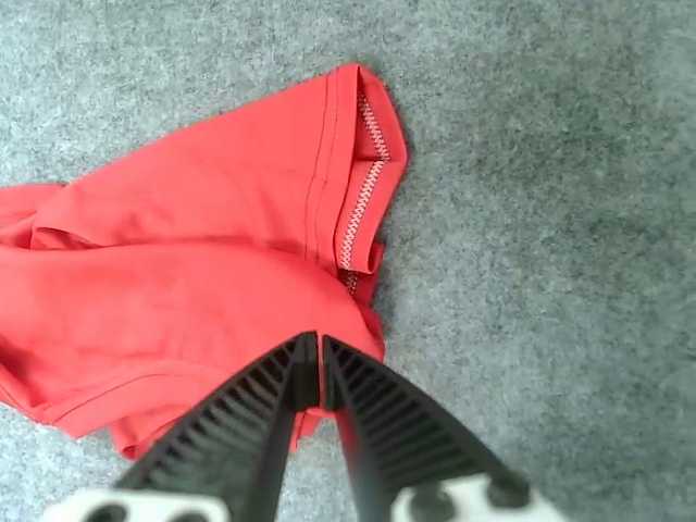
The distance from the red shirt near [186, 273] to the spot at pixel [236, 158] is 63 mm.
In this image, the depth of the red shirt near [186, 273] is roughly 238 mm.
The spot at pixel [533, 473] sits 256 mm from the camera.
distance from the spot at pixel [168, 137] to the spot at pixel [108, 422] is roughly 152 mm
